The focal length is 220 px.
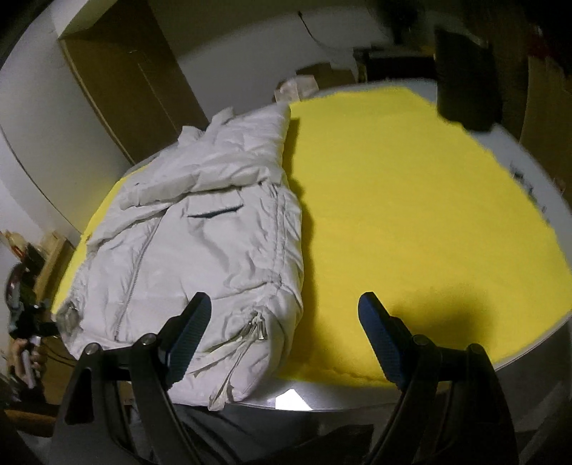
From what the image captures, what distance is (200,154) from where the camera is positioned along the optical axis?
39.4 centimetres

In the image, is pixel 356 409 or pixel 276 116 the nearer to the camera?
pixel 356 409

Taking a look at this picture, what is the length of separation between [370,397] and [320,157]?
33.2 centimetres

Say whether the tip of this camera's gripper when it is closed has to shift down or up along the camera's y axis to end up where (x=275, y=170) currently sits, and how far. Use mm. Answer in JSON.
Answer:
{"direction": "up", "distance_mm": 116}

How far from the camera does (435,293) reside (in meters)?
0.159

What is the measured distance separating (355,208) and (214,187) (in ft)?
0.636

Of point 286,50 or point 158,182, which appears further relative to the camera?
point 286,50

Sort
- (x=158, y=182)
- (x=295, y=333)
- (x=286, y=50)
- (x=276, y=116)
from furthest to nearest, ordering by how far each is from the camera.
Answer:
(x=286, y=50) → (x=276, y=116) → (x=158, y=182) → (x=295, y=333)

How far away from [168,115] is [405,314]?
1623 mm

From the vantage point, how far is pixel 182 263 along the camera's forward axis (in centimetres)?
23.4

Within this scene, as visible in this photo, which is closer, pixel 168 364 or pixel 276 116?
pixel 168 364

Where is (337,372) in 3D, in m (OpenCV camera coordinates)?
(0.045, 0.118, 0.154)

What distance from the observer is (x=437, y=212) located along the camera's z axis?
201 millimetres

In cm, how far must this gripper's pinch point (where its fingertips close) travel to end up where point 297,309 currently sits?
5.8

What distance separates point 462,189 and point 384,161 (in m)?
0.121

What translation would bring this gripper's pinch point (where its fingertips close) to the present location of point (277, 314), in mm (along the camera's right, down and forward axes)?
(-6, 27, 36)

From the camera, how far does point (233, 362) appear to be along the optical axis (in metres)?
0.147

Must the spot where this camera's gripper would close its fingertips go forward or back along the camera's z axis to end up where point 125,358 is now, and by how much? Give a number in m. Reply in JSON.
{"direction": "back", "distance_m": 0.071}

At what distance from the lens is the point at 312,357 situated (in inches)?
6.70

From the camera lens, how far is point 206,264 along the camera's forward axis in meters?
0.221

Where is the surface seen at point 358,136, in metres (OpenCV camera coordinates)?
(0.129, -0.169, 0.339)

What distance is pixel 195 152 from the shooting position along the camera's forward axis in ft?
1.359

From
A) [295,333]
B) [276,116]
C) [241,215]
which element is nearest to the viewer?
[295,333]

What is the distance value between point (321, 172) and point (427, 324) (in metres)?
0.251

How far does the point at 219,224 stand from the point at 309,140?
24.2cm

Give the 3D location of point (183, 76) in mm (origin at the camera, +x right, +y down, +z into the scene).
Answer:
(-855, -1337, 1357)

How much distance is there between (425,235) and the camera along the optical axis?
19.4 cm
